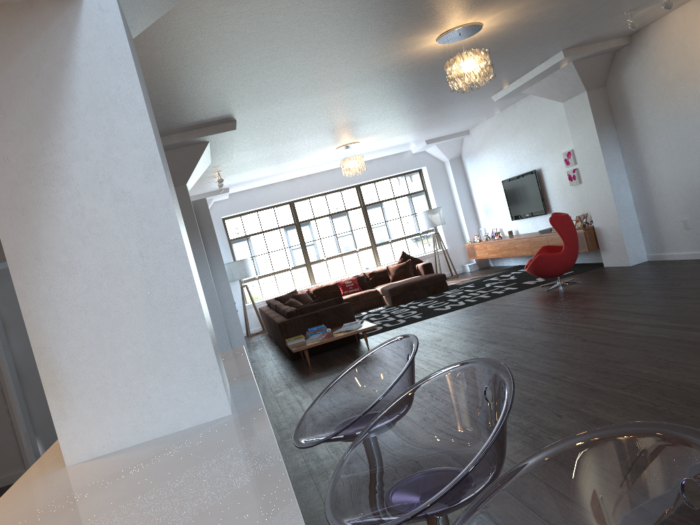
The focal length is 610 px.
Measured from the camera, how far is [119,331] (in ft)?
7.24

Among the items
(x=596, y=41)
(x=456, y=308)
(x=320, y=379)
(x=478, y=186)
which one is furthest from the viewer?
(x=478, y=186)

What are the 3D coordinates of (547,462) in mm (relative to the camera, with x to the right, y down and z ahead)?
(319, 322, 977)

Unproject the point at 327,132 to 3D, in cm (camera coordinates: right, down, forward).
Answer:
(-34, -190, 890)

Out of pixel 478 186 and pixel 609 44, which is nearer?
pixel 609 44

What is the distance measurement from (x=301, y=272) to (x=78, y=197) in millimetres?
11318

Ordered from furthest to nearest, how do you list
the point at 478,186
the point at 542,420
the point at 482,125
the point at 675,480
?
the point at 478,186 → the point at 482,125 → the point at 542,420 → the point at 675,480

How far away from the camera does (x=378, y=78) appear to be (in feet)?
21.6

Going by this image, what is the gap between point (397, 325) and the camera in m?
8.86

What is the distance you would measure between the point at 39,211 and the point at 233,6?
222 centimetres

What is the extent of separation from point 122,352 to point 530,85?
813cm

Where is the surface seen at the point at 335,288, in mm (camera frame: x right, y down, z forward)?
(-296, 516, 12197)

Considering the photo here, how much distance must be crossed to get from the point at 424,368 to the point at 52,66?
4.42 m

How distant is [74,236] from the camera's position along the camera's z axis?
2181 millimetres

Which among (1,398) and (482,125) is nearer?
(1,398)

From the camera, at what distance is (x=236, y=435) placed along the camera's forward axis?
1977 millimetres

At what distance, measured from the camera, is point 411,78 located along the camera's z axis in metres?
6.96

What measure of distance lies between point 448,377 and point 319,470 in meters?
2.60

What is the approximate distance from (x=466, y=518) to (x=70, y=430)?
1.68m

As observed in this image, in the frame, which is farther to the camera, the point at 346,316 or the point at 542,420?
the point at 346,316

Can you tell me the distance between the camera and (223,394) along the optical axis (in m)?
2.28

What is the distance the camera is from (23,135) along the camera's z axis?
7.06 feet

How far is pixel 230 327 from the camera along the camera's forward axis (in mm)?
8020
